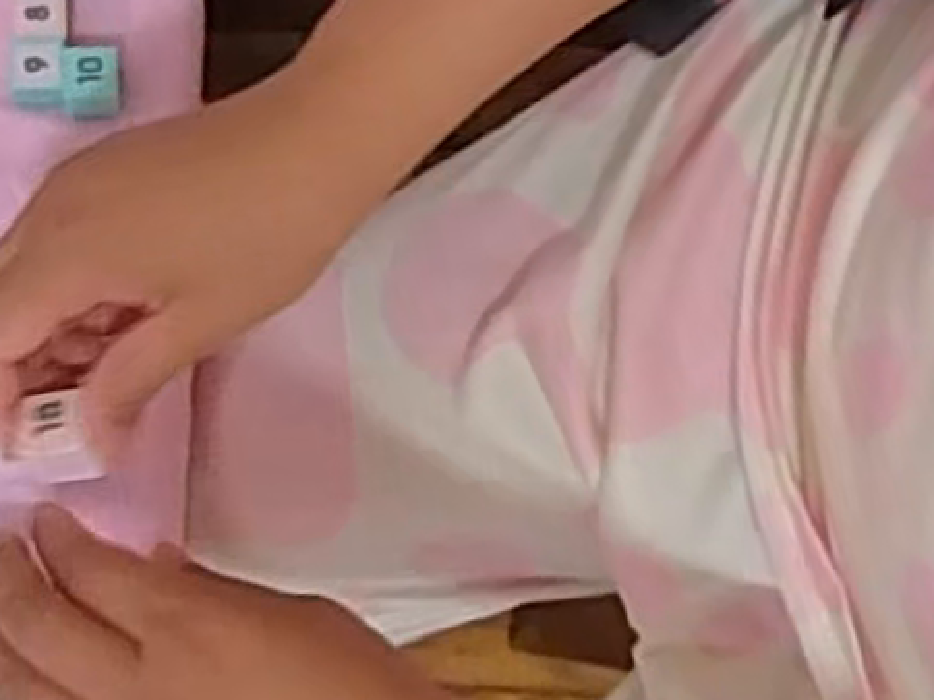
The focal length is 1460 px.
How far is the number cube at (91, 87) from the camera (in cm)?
55.6
